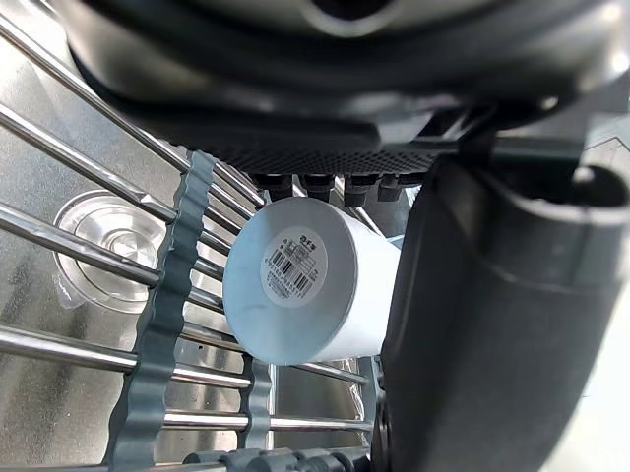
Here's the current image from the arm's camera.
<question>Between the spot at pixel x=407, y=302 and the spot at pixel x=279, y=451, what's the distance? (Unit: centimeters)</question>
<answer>7.7 cm</answer>
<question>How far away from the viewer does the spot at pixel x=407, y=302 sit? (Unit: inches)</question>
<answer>2.4 in</answer>
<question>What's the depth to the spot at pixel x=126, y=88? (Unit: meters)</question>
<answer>0.050 m</answer>
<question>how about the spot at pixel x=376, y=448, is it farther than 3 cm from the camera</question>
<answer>yes</answer>
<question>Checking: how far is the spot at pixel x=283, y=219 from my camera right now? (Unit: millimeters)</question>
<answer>116 mm</answer>
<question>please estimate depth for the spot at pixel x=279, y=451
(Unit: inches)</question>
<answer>3.9 in</answer>
